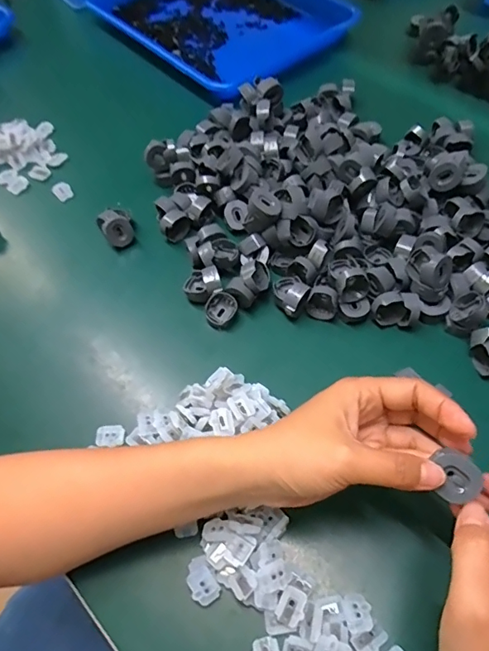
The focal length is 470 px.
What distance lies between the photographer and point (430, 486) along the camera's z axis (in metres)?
0.242

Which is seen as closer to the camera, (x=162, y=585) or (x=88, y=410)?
(x=162, y=585)

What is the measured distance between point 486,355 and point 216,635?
0.909 feet

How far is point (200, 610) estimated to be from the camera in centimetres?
29.3

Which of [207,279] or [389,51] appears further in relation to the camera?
[389,51]

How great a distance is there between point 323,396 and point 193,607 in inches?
6.50

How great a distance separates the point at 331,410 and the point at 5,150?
492mm

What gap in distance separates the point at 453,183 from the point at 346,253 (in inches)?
4.79

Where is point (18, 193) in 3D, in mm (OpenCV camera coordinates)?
(-243, -140, 528)

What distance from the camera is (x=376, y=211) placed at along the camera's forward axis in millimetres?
437

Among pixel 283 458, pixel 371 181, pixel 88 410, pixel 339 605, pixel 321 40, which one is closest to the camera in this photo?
pixel 283 458

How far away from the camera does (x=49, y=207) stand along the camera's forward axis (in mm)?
514

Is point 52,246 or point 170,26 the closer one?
point 52,246

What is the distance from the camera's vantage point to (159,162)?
0.501 metres

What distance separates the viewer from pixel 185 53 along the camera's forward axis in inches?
25.28

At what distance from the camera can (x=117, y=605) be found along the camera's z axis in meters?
0.299

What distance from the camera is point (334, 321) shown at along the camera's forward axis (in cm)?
40.3

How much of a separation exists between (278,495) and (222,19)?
2.197 feet

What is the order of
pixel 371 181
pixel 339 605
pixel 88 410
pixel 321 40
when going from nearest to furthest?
pixel 339 605 < pixel 88 410 < pixel 371 181 < pixel 321 40

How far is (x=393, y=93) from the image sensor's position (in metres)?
0.591

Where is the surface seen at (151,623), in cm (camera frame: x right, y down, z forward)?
(-6.0, 19.5, 29.2)

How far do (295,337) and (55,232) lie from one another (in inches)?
10.73

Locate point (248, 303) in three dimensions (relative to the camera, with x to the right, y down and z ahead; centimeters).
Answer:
(0.4, -1.9, 41.4)
